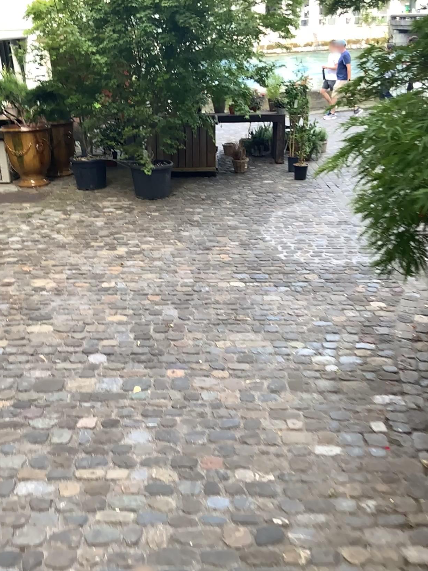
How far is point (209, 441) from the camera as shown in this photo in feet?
7.91

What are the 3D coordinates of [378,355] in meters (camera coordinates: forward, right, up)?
(3.13, 0.92, -0.39)

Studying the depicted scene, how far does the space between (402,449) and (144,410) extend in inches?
45.1

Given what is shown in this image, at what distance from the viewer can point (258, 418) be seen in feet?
8.45

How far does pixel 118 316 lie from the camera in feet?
11.5

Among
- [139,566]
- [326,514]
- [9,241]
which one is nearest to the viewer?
[139,566]

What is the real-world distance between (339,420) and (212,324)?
111 cm

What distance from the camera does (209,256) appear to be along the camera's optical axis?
14.9 feet

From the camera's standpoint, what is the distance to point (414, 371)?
9.79ft

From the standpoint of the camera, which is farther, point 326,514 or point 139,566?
point 326,514

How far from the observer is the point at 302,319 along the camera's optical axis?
11.5ft

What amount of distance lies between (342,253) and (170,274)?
58.3 inches

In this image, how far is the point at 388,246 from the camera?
1558 mm

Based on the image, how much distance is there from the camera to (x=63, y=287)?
3.91 m

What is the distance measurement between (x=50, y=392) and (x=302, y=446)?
1231mm

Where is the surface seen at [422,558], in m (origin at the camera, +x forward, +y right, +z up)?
(1.87, 0.68, -0.89)

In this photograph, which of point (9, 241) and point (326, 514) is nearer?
point (326, 514)

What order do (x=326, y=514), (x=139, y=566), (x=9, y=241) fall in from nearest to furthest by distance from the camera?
(x=139, y=566)
(x=326, y=514)
(x=9, y=241)

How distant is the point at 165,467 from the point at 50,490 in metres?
0.45

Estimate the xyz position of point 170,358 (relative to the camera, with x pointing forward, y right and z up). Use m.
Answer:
(3.05, -0.24, -0.40)

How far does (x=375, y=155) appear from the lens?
1375 mm

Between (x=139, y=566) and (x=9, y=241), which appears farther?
(x=9, y=241)

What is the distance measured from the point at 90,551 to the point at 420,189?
1.52 meters
